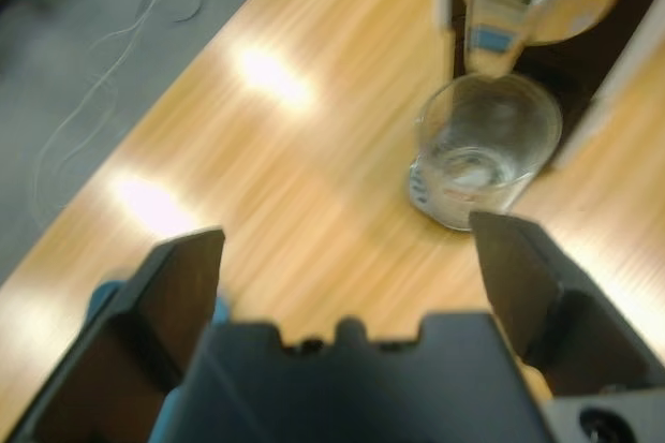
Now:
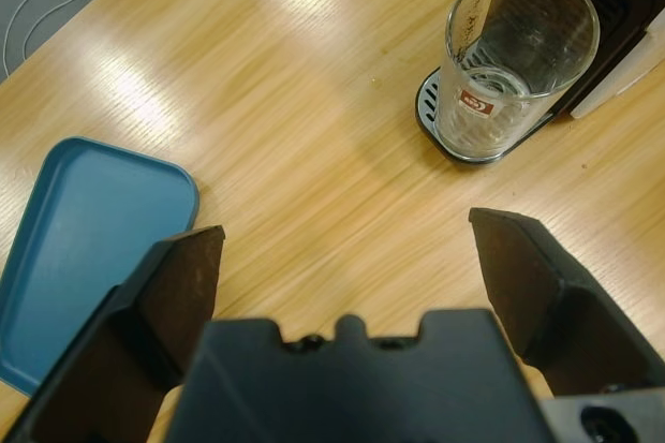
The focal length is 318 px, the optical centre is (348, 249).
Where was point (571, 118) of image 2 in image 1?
[557, 169]
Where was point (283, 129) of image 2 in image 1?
[294, 230]
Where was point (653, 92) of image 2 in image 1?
[629, 127]
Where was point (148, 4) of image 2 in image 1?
[165, 148]
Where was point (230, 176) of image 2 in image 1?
[253, 281]
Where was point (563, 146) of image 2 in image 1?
[555, 196]
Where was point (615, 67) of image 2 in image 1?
[579, 127]
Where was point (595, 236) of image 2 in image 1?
[613, 276]
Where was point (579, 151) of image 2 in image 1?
[572, 197]
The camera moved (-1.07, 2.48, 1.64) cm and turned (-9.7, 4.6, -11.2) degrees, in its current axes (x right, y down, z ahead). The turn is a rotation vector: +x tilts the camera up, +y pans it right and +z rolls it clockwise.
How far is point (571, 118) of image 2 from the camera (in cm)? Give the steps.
In image 1: (557, 169)
Lens distortion: small
Corrected for the turn = (557, 169) rotated by (9.7, -4.6, 11.2) degrees = (547, 155)
Disparity in y = 155 - 118 = 37 px
Pixels from centre = 155 - 249 = -94 px
Depth = (focal length * move down - pixels from centre * move ahead) / disparity = (318 * 2.48 - (-94) * 1.64) / 37 = (788.64 - (-154.16)) / 37 = 942.8 / 37 = 25.5 cm
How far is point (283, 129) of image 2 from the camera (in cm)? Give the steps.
In image 1: (294, 230)
Lens distortion: small
Corrected for the turn = (294, 230) rotated by (9.7, -4.6, 11.2) degrees = (276, 161)
Disparity in y = 161 - 129 = 32 px
Pixels from centre = 161 - 249 = -88 px
Depth = (focal length * move down - pixels from centre * move ahead) / disparity = (318 * 2.48 - (-88) * 1.64) / 32 = (788.64 - (-144.32)) / 32 = 932.96 / 32 = 29.2 cm
